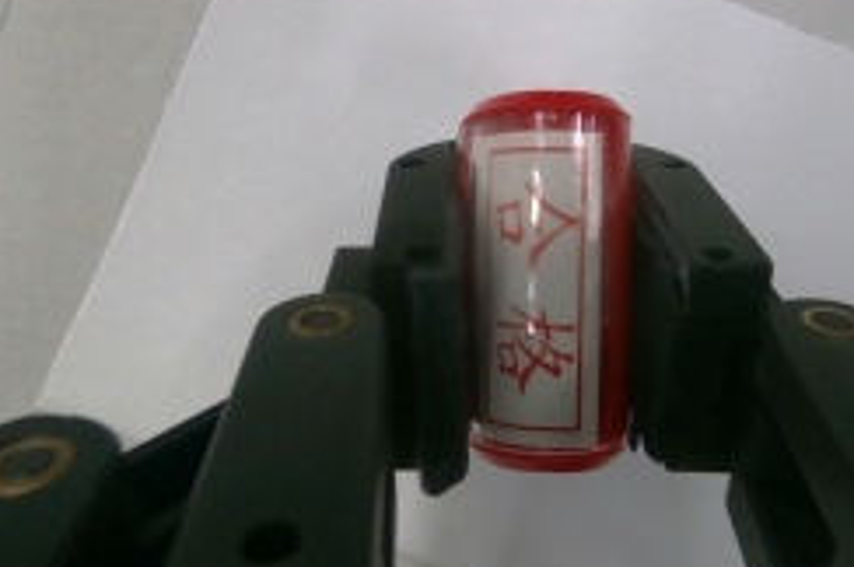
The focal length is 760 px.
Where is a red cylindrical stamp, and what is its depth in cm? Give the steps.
Position in the image: (540, 138)
Opposite edges: (546, 92), (546, 470)
Size in pixels = 470 - 92 = 378 px
Real size: about 4.8 cm
Distance = focal length * real size / size in pixels = 760 * 4.8 / 378 = 9.7 cm
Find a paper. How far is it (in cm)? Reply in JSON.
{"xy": [407, 1], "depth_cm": 12.7}
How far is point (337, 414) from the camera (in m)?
0.067
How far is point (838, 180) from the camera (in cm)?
12.7
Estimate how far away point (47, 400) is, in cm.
12.9
